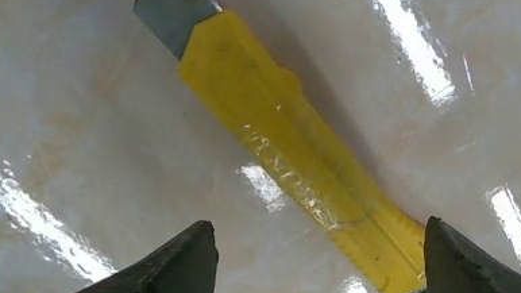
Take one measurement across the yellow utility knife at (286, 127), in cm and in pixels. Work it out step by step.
True span ≈ 2.1 cm
Edges: (256, 156), (310, 106)
Span in pixels = √((310 − 256)² + (156 − 106)²) = 74 px
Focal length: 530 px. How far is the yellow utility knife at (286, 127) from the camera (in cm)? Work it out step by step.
Distance from the camera = focal length × true span ÷ span in pixels = 530 × 2.1 ÷ 74 = 15.0 cm
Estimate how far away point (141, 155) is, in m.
0.158
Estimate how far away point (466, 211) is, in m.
0.189
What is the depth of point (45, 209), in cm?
15.9
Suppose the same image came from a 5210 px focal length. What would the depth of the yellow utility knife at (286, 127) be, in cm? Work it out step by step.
Distance from the camera = focal length × true span ÷ span in pixels = 5210 × 2.1 ÷ 74 = 147.9 cm
